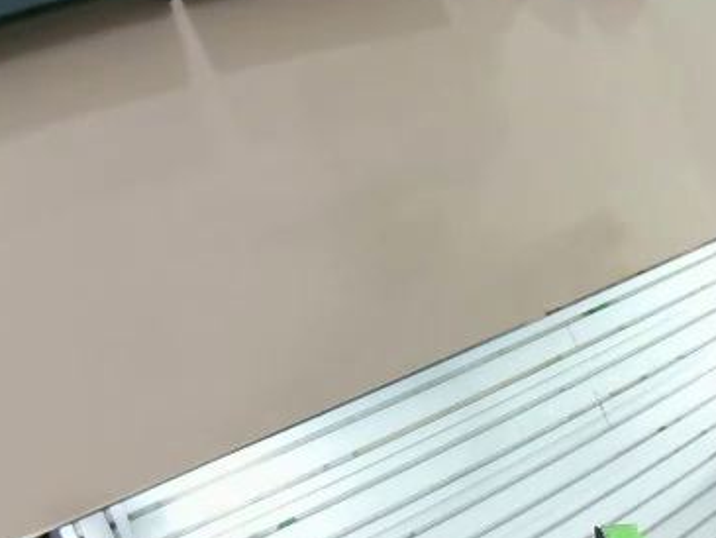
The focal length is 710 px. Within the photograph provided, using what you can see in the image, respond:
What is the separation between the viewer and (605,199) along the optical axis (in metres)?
0.607

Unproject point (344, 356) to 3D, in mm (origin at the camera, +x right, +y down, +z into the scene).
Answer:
(-10, 62, 507)

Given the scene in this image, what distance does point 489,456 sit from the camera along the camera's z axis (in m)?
0.657

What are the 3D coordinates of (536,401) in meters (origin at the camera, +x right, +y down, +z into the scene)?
(0.178, 0.130, 0.684)

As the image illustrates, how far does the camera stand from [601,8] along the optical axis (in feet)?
2.204

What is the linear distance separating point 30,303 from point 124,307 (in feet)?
0.223

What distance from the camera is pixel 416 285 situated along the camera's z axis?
537 millimetres

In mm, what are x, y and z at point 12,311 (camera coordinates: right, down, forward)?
(-240, 24, 455)

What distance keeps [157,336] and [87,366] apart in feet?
0.175

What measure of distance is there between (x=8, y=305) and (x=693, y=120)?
64.5 cm

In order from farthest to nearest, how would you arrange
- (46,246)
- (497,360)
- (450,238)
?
(497,360) > (450,238) > (46,246)

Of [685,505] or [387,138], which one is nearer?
[387,138]

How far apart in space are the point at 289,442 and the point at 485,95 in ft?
1.145

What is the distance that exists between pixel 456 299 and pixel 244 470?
9.38 inches

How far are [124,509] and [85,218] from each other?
25.3 centimetres

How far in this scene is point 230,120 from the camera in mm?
533

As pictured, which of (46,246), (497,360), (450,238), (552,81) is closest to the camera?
(46,246)

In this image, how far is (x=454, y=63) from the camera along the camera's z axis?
601mm

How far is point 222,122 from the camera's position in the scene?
0.531 metres

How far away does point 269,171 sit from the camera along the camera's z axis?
0.530 m

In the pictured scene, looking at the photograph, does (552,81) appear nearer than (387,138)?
No

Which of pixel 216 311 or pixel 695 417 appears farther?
pixel 695 417

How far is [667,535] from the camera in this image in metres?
0.684
